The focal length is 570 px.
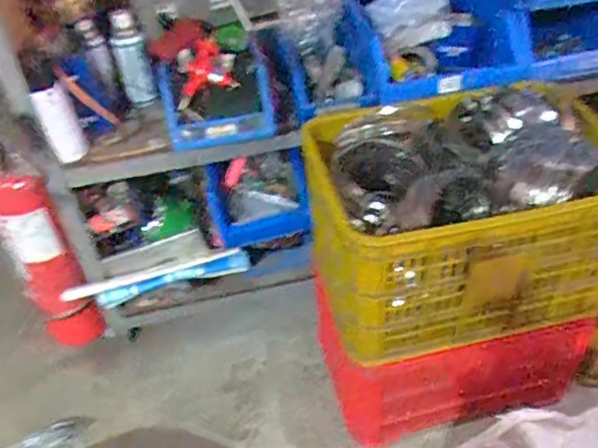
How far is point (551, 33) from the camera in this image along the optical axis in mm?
1093

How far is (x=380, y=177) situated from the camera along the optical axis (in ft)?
3.522

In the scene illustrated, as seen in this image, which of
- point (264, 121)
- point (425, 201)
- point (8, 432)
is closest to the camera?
point (425, 201)

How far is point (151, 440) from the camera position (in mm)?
1248

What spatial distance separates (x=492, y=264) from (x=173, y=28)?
824mm

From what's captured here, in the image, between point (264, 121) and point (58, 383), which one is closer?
point (264, 121)

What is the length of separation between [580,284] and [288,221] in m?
0.615

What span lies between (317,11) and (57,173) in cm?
65.0

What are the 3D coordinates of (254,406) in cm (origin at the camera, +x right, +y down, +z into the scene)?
(-11.1, 45.8, 143.4)

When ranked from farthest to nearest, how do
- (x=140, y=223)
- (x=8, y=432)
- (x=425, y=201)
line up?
1. (x=8, y=432)
2. (x=140, y=223)
3. (x=425, y=201)

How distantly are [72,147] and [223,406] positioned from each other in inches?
28.36

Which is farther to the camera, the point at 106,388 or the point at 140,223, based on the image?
the point at 106,388

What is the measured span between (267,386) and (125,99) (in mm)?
774

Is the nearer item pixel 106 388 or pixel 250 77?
pixel 250 77

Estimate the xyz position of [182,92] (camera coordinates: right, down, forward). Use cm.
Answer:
(-23.1, -26.0, 113.6)

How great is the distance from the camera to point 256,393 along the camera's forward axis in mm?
1443

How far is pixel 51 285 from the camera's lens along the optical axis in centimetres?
135.5

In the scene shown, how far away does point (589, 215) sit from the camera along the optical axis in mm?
882

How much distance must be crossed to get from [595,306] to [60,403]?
4.317 ft

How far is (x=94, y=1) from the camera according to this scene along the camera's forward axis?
1.175 metres

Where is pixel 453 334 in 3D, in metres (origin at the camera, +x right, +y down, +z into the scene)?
(0.282, 0.202, 1.032)

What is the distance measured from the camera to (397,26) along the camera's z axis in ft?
4.055

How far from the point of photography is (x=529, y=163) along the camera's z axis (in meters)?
0.927
